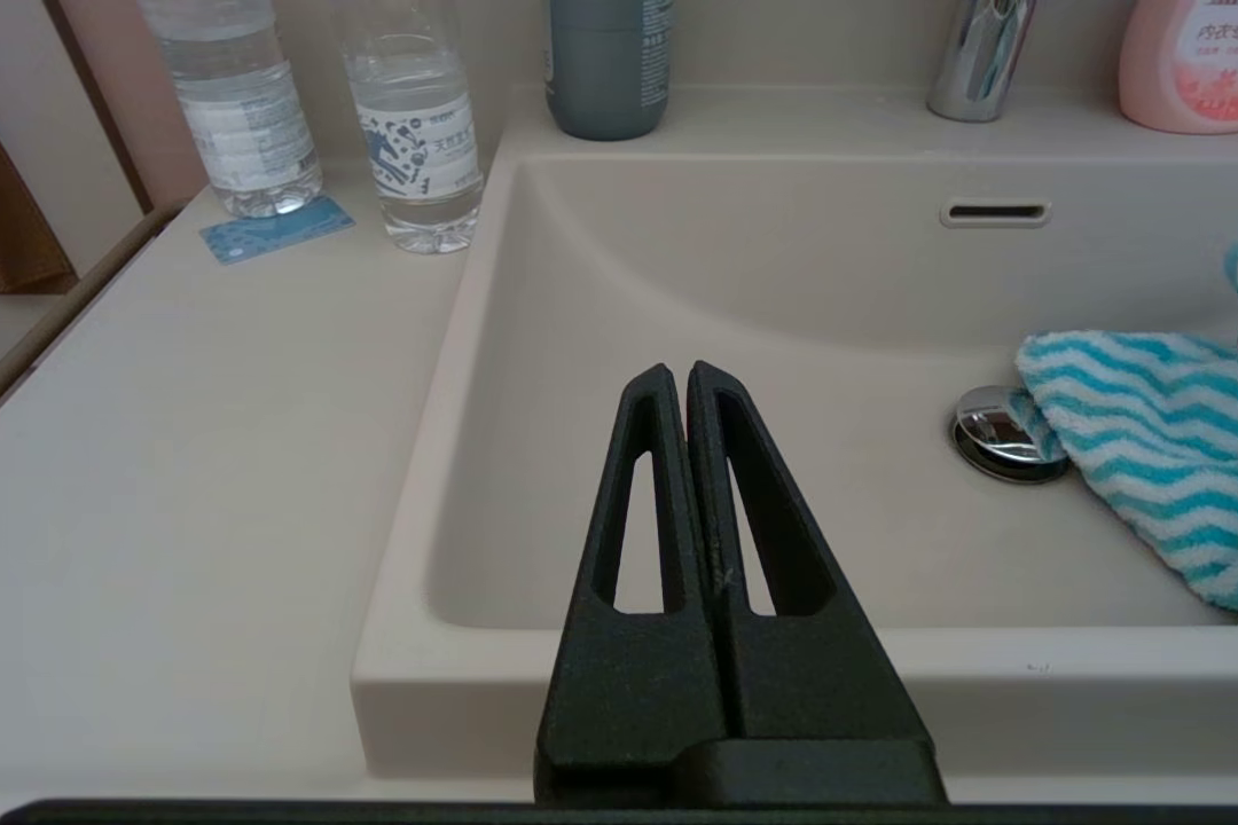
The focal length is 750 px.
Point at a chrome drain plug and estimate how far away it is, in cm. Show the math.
Position in the image: (985, 418)
Opposite edges: (971, 391), (1032, 483)
Size in pixels = √((1032 − 971)² + (483 − 391)²) = 110 px
True size ≈ 6.2 cm
Distance = focal length × true size / size in pixels = 750 × 6.2 / 110 = 42.3 cm
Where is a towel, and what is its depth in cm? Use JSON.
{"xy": [1175, 460], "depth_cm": 36.3}
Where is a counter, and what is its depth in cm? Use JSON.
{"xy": [166, 460], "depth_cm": 32.1}
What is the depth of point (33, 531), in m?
0.29
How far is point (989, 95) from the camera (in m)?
0.45
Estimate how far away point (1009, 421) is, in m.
0.41
